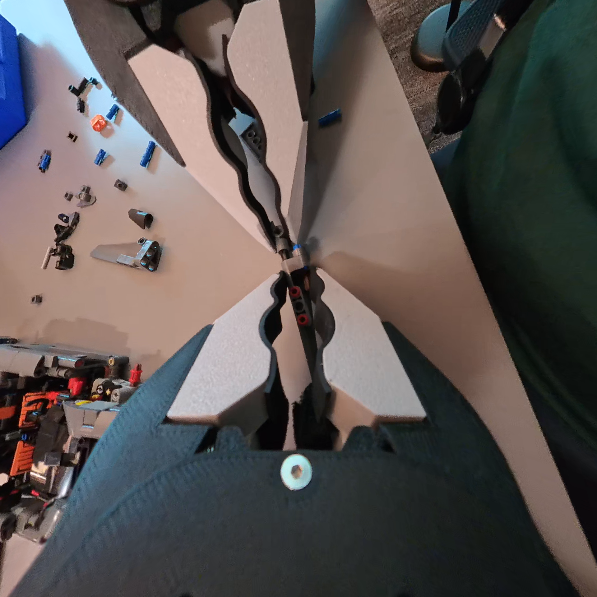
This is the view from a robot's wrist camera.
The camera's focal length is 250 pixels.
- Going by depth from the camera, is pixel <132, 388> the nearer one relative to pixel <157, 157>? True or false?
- true
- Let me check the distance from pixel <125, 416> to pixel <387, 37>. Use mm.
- Measured point to point, pixel <125, 416> and pixel <387, 37> are 1436 mm apart.
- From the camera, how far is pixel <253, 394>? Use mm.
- The camera's distance to pixel <253, 394> comes out to 68 mm.
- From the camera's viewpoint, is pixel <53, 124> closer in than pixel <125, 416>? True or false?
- false
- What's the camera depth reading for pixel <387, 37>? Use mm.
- Relative to the camera, pixel <387, 37> sits at a depth of 971 mm.
